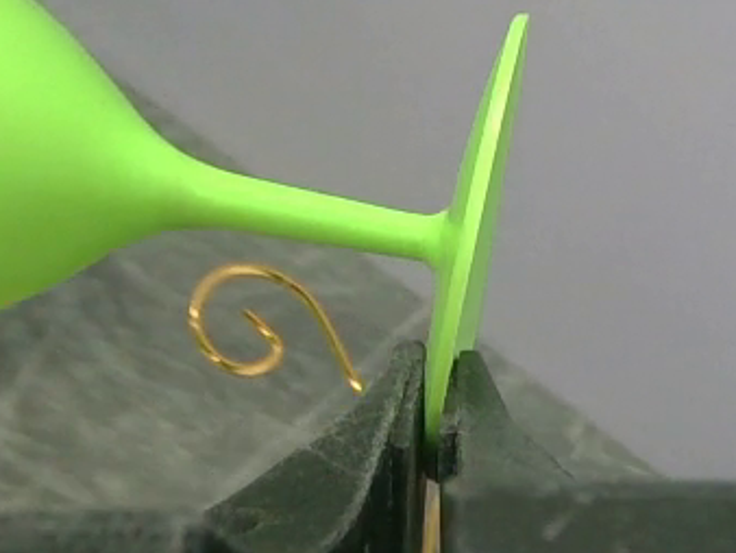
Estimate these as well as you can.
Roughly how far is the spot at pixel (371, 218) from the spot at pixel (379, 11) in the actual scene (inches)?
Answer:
16.4 inches
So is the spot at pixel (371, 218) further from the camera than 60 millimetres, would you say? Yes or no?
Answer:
yes
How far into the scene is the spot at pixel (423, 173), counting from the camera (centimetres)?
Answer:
60.3 centimetres
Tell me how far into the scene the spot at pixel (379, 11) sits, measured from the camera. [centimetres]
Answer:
52.7 centimetres
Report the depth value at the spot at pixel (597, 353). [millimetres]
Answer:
648 millimetres
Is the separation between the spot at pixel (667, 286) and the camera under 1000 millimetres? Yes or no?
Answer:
yes
